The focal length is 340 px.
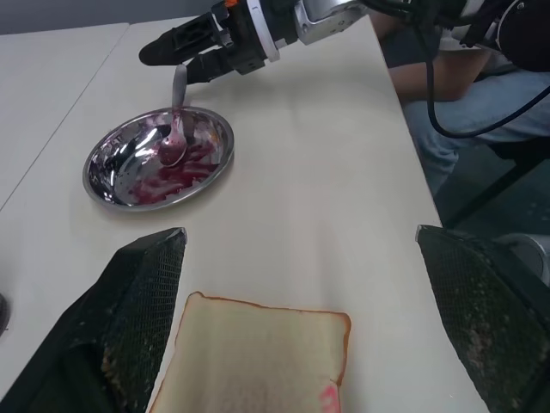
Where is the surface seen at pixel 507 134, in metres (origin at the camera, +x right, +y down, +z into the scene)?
(0.557, -0.176, 0.802)

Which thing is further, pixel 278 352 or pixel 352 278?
pixel 352 278

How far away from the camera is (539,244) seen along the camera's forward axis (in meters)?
0.356

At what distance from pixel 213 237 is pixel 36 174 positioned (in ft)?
0.722

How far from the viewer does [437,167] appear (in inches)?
30.25

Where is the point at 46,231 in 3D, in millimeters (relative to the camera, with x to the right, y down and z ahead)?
(-198, 20, 292)

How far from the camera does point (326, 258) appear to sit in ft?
0.797

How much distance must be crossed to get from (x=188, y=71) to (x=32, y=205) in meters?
0.200

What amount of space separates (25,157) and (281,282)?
0.325 metres

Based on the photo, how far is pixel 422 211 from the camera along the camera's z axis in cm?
26.0

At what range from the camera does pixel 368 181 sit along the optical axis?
0.286 metres

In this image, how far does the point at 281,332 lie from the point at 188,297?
0.067m

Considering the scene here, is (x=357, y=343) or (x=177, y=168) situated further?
(x=177, y=168)

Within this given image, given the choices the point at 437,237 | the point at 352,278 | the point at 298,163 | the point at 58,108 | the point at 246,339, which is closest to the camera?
the point at 437,237

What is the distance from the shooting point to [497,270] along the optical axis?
0.220 ft

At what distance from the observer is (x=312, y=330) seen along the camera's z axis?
7.88 inches

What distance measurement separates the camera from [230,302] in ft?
0.715

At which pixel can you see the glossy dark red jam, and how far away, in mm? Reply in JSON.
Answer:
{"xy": [168, 172], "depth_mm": 319}
